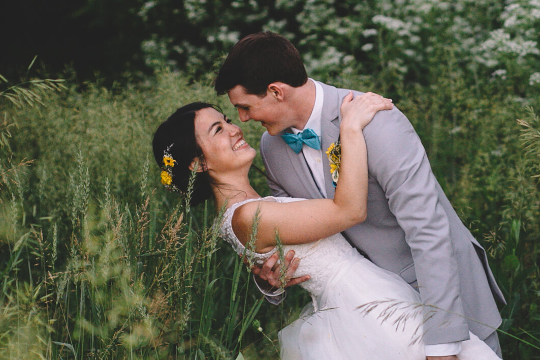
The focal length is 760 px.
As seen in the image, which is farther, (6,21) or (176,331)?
(6,21)

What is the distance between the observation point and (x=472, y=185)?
3852mm

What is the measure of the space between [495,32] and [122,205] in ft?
10.6

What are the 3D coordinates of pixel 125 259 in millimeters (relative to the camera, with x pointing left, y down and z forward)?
(430, 243, 2349)

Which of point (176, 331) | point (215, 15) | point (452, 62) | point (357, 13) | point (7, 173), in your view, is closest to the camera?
point (176, 331)

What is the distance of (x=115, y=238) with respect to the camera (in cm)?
235

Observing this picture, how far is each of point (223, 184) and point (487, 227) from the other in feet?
4.95

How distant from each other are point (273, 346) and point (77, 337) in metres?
0.75

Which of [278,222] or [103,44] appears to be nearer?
[278,222]

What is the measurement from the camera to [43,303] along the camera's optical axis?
284cm

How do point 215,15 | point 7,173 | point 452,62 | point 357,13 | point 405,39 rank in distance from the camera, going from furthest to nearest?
point 215,15 > point 357,13 > point 405,39 > point 452,62 > point 7,173

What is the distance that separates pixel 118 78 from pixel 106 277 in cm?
736

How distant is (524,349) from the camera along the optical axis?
294 centimetres

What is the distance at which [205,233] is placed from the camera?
2409mm

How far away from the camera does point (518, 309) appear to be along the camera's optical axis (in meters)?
3.18

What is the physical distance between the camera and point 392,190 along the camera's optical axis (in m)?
2.35

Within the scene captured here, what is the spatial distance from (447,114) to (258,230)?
3242 mm

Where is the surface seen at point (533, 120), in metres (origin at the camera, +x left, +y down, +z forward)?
(-1.18, -0.27, 3.32)

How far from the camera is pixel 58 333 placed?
265cm

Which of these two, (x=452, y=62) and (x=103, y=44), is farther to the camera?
(x=103, y=44)

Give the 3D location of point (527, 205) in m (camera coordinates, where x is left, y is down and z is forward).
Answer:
(-1.21, 0.12, 3.47)

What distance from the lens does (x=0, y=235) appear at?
3.18 metres

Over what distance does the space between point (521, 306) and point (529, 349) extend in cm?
32
